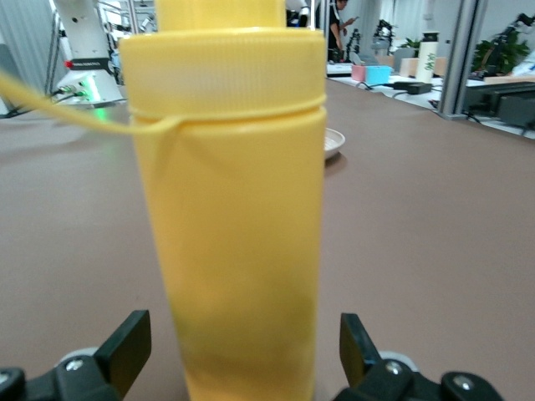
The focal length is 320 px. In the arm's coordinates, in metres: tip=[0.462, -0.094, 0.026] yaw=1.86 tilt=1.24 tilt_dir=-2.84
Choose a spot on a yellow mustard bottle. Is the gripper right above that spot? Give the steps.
Yellow mustard bottle: at (232, 179)
Where the gripper would land: (253, 365)
Gap right in the picture ≈ 0.006 m (as if seen from straight overhead; perspective puts the point's pixel left of the landing spot)
Gap up in the picture ≈ -0.050 m (as if seen from straight overhead; perspective puts the point's pixel above the landing spot)
Picture right, in the arm's axes = (cos(yaw), sin(yaw)) = (cos(1.86), sin(1.86)) = (-0.285, 0.958)
Picture up, in the arm's axes = (-sin(yaw), cos(yaw)) = (-0.958, -0.285)
Move = gap right * picture right + gap up * picture up = 0.006 * (-0.285, 0.958) + (-0.050) * (-0.958, -0.285) = (0.046, 0.020) m
Target = tip + move = (0.462, -0.094) + (0.046, 0.020) = (0.508, -0.074) m
Distance to move = sqrt(0.046^2 + 0.020^2) = 0.050 m
Lined up (within 0.02 m)? 0.050 >= 0.02, so no
